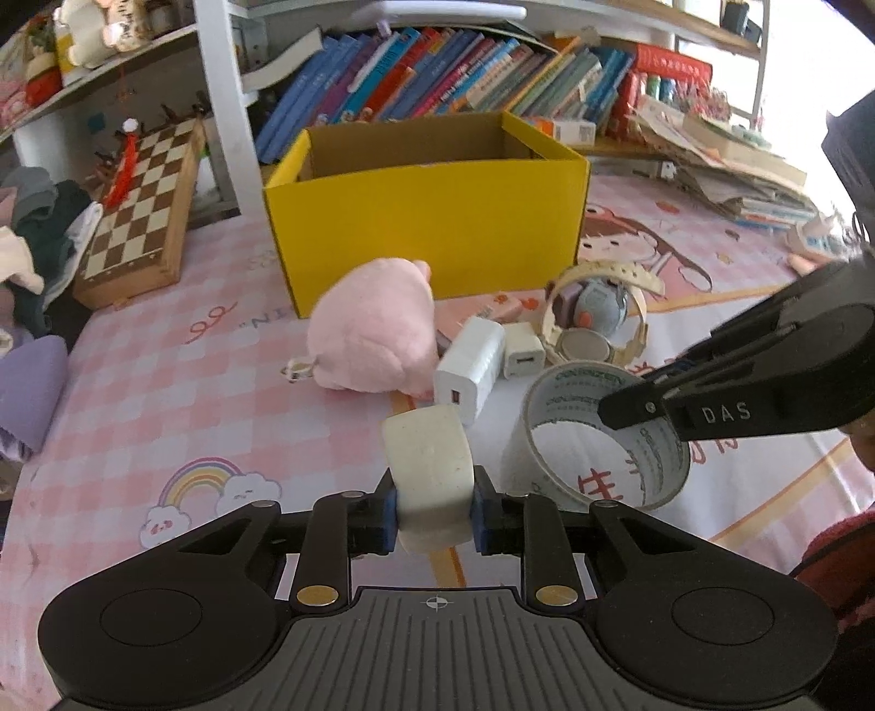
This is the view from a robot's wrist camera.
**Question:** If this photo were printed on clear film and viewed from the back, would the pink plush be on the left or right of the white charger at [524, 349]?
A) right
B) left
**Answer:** A

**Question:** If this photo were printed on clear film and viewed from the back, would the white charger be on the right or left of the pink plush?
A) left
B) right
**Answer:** A

